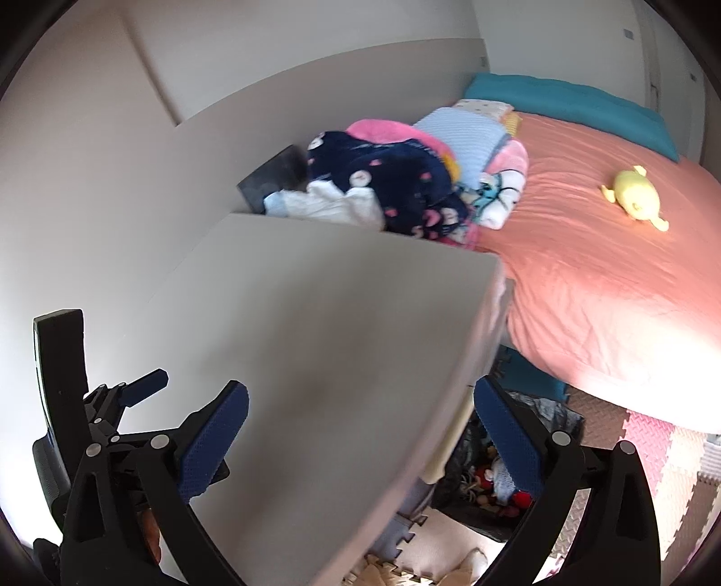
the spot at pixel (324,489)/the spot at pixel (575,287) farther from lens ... the spot at pixel (575,287)
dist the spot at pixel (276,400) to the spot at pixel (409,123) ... 1049 mm
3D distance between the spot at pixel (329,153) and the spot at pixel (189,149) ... 279 mm
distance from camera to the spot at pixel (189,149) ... 376 mm
